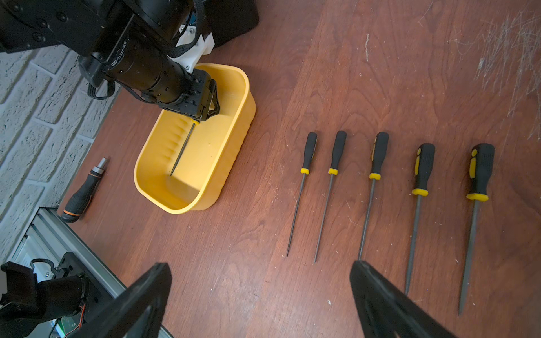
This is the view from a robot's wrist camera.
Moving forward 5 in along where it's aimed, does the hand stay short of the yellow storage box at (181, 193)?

Yes.

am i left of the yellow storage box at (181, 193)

No.

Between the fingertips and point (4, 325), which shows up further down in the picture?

Point (4, 325).

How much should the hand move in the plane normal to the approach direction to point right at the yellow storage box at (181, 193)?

Left: 6.2 in and down: 4.6 in.

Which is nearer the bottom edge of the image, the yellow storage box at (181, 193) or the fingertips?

The fingertips.

